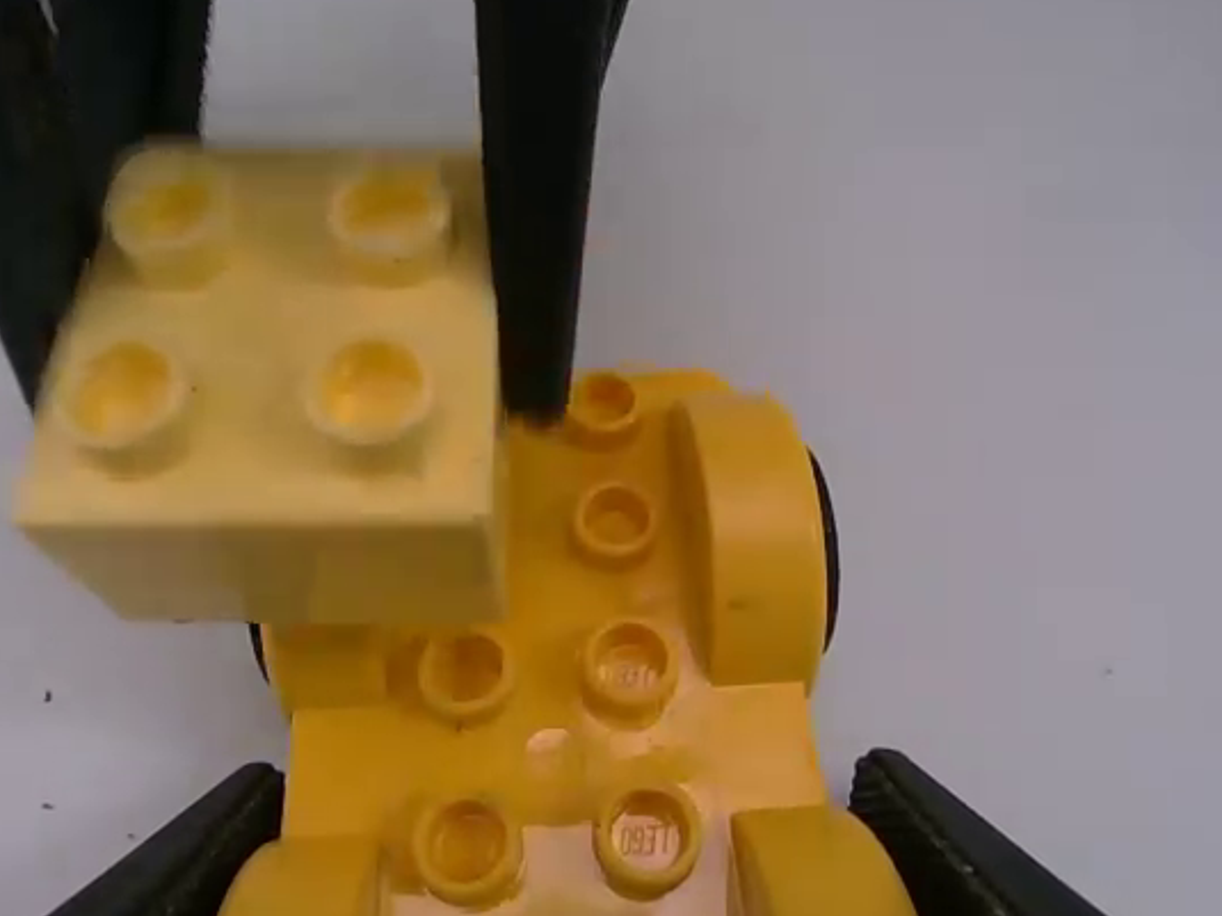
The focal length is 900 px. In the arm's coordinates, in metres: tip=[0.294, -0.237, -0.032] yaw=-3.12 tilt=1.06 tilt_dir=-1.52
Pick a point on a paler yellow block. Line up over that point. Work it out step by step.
Paler yellow block: at (268, 421)
Where the gripper would land: (570, 809)
Error right in the picture ≈ -0.018 m
Error up in the picture ≈ 0.013 m
Picture right, in the arm's axes = (cos(yaw), sin(yaw)) = (cos(-3.12), sin(-3.12)) = (-1.000, -0.022)
Picture up, in the arm's axes = (-sin(yaw), cos(yaw)) = (0.022, -1.000)
Move = error right × picture right + error up × picture up = -0.018 × (-1.000, -0.022) + 0.013 × (0.022, -1.000) = (0.018, -0.013) m
Target = tip + move = (0.294, -0.237) + (0.018, -0.013) = (0.312, -0.250) m
Length of the move = √(0.018² + (-0.013)²) = 0.022 m
Lined up to begin with (within 0.02 m)? 0.022 ≥ 0.02, so no
